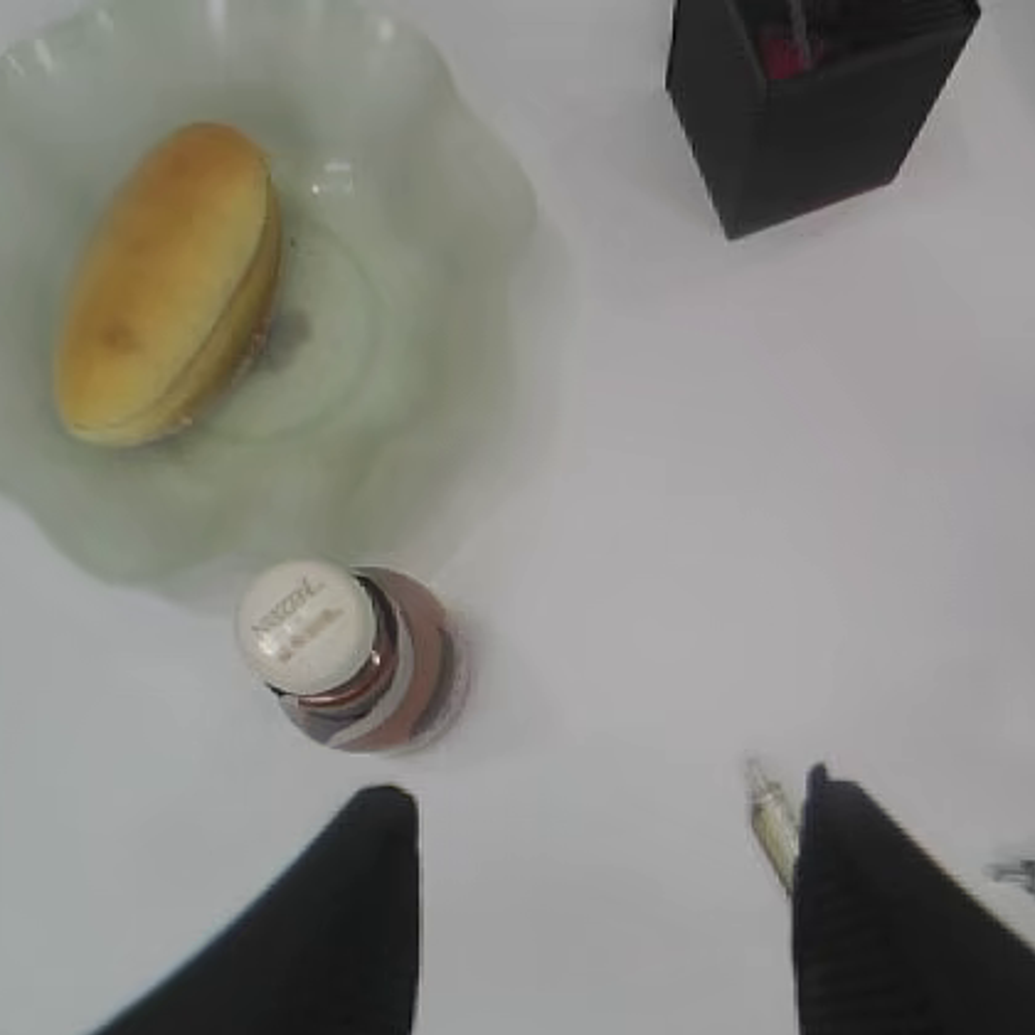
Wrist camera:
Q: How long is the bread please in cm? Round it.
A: 12 cm
